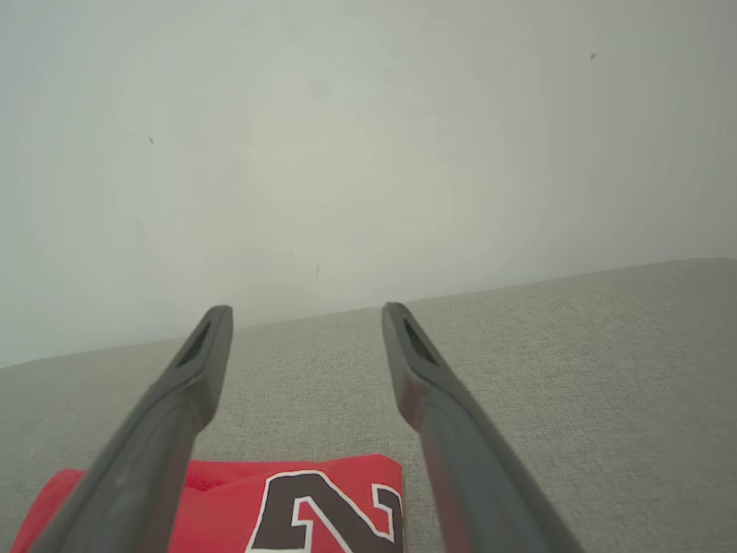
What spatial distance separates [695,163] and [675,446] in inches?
16.74

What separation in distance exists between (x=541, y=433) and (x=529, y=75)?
15.94 inches

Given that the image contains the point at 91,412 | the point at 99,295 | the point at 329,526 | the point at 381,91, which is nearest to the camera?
the point at 329,526

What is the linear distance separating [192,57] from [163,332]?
0.456 metres

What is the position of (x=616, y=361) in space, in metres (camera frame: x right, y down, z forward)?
(0.176, 0.061, 0.292)

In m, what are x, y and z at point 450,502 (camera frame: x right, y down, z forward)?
(0.014, 0.039, 0.066)

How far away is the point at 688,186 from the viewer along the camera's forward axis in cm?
51.0

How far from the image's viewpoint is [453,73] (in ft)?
1.517

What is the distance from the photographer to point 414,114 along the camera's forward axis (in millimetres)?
483

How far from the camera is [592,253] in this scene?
1.819 feet

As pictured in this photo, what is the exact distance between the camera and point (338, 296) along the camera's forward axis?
60.2 cm

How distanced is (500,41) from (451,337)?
34.7 cm

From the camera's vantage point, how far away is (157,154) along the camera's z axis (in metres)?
0.513

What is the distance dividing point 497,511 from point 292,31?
1.713 ft

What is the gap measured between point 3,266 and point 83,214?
238mm

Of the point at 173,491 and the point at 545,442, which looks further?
the point at 545,442

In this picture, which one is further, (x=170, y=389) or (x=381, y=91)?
(x=381, y=91)

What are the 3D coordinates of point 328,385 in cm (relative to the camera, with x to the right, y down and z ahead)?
(-3.3, 9.1, 31.3)

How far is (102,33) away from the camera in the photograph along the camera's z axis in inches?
17.68

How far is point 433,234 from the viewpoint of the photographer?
55.2 centimetres

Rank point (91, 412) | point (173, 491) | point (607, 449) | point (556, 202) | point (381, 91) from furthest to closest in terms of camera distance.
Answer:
point (556, 202) > point (381, 91) > point (91, 412) > point (607, 449) > point (173, 491)

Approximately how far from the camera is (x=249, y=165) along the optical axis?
51.6cm

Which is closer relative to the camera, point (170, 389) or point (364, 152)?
point (170, 389)
